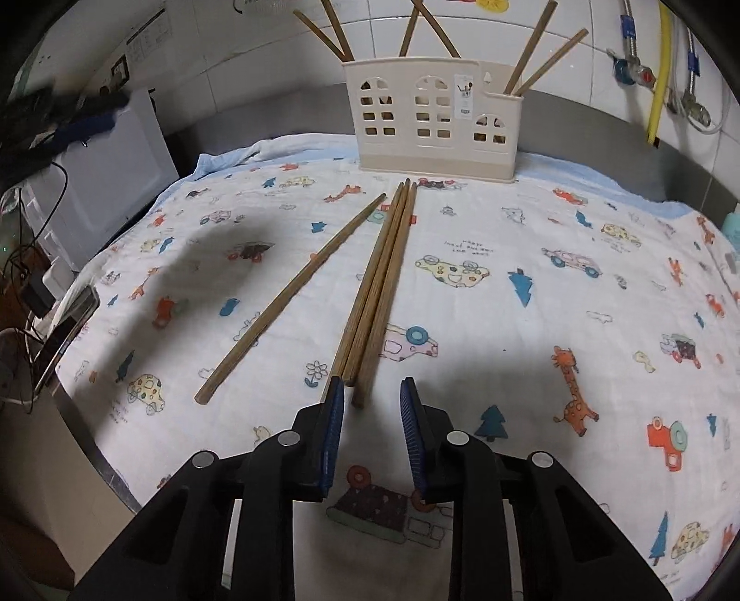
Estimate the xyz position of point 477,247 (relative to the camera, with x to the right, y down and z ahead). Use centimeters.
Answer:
(8.3, -5.1, 20.2)

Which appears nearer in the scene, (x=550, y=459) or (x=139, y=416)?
(x=550, y=459)

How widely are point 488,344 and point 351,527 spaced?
0.12 metres

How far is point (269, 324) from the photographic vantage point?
0.581ft

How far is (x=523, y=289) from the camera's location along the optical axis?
17.1cm

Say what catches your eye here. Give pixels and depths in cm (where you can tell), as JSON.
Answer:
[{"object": "printed cloth", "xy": [531, 296], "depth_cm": 16.7}, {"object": "yellow hose", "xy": [662, 73]}, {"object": "single chopstick", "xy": [287, 294], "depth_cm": 19.1}, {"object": "cream house-shaped utensil holder", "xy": [432, 124], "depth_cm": 25.0}, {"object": "white appliance", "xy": [110, 175]}, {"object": "phone", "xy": [69, 333]}]

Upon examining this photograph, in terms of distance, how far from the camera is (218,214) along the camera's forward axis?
302 mm

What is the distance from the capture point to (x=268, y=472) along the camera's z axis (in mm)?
62

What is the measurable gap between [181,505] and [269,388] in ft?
0.33

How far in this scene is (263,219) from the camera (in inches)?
10.61

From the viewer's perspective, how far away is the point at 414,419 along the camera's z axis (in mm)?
97

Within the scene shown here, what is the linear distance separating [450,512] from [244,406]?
0.12 m

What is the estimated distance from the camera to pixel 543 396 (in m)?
0.12

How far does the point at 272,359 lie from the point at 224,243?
6.34 inches

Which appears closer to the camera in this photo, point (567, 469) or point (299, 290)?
point (567, 469)

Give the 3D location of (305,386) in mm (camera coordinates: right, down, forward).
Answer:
(-34, 39, 146)

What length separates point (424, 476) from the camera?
7.0 cm

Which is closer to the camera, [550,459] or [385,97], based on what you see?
[550,459]
